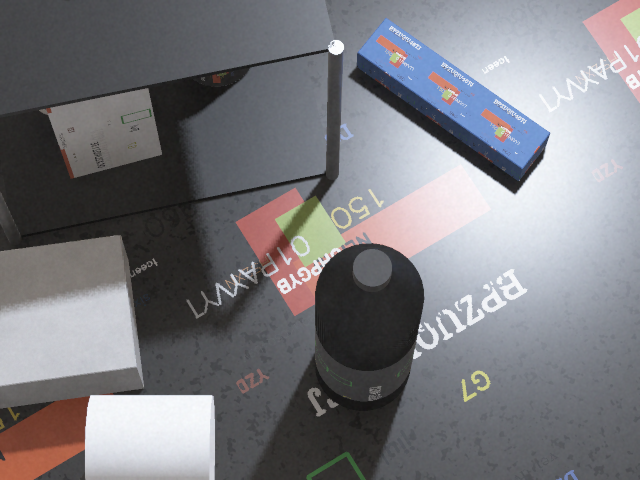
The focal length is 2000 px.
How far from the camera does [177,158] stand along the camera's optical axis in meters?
1.886

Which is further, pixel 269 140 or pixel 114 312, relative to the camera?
pixel 269 140

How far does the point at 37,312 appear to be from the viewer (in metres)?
1.762

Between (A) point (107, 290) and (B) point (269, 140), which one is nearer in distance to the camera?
(A) point (107, 290)

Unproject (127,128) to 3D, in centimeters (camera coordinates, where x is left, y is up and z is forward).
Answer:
(17.3, 10.0, 179.9)

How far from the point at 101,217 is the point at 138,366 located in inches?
6.54

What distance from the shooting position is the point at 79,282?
177.0 cm

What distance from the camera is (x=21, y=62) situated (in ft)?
5.218

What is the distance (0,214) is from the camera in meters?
1.778

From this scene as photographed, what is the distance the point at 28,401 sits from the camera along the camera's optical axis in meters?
1.810

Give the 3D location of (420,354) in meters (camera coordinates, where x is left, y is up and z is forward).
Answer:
(-0.092, -0.105, 1.837)

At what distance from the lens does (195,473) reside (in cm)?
130.5

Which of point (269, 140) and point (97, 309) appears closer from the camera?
point (97, 309)

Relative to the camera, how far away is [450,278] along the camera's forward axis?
1859 millimetres

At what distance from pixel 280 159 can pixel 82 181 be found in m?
0.187

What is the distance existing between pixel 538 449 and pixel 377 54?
39.8 cm

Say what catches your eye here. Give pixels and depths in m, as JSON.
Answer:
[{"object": "bottle", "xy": [366, 325], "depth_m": 1.581}]

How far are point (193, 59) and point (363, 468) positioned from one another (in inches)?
17.04
